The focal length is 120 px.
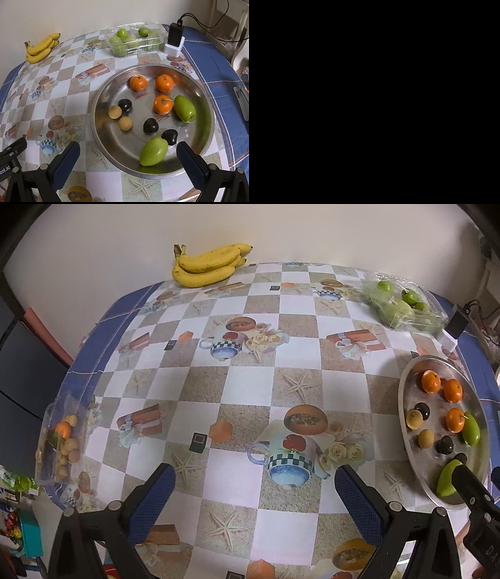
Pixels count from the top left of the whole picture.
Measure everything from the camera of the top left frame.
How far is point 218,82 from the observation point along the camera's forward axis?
245 mm

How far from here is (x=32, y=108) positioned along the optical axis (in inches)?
11.08

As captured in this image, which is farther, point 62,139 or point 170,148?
point 62,139

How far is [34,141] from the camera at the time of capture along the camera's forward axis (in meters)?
0.219

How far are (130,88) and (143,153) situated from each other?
14.8 cm

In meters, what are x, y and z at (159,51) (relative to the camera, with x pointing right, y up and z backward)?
(0.110, 0.157, -0.332)

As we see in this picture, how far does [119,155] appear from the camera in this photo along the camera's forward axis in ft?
0.569

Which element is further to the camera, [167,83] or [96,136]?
[167,83]

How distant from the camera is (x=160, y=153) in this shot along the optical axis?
0.153 meters

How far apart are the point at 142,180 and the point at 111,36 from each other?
411 millimetres

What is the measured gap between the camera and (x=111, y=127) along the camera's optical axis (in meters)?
0.217

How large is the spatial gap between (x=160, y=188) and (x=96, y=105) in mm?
190

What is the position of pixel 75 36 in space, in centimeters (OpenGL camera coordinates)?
(-24.8, 33.2, -48.7)

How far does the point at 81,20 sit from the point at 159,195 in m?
0.667

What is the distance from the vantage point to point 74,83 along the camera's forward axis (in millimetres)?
300

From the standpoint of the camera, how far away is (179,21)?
9.14 inches

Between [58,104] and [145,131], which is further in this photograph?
[58,104]
